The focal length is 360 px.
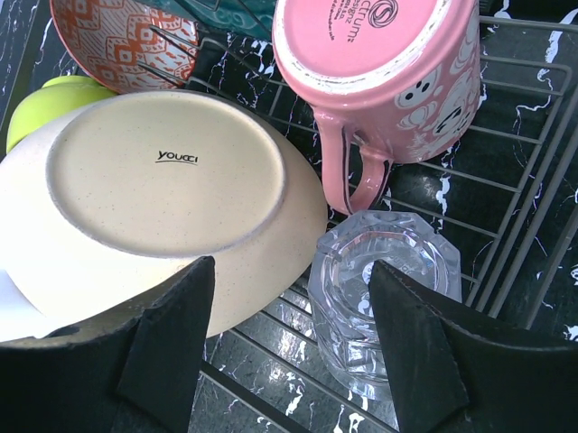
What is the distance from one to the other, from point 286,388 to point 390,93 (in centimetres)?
24.6

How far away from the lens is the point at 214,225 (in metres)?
0.19

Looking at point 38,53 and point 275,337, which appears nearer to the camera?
point 275,337

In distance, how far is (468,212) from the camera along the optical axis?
0.794 ft

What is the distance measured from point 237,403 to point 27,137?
0.26 m

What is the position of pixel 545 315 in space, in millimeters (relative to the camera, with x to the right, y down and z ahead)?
(158, 59, 218)

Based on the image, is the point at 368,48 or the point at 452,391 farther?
the point at 368,48

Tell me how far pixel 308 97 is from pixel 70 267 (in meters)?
0.14

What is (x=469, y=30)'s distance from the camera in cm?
13.2

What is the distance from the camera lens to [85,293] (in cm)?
16.6

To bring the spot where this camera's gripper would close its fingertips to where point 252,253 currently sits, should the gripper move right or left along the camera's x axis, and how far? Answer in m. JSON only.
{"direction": "left", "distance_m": 0.020}

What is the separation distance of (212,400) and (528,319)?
0.26 metres

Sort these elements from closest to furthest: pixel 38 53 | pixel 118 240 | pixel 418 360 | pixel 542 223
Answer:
pixel 418 360
pixel 118 240
pixel 542 223
pixel 38 53

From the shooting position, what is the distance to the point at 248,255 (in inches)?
7.59

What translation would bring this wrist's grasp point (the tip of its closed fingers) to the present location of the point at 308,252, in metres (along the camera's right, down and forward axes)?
(0.012, 0.000, 0.071)

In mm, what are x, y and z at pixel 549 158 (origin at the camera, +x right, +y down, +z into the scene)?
(165, -40, 224)

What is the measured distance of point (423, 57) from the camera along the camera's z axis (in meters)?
0.13

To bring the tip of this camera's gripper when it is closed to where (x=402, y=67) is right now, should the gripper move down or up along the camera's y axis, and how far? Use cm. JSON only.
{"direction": "up", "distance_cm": 7.6}

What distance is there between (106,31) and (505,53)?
0.33 m

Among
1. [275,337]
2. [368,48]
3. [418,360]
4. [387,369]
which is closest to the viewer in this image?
[418,360]

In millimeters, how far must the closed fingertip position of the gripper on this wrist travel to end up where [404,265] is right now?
59

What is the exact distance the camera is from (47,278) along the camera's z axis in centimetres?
16.8

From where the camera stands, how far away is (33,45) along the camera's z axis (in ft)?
1.67

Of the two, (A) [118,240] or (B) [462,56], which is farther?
(A) [118,240]

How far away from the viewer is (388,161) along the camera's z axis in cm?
22.7

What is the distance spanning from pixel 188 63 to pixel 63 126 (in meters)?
0.16

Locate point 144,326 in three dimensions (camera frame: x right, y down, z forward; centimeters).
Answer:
(-3.4, 2.4, 8.1)
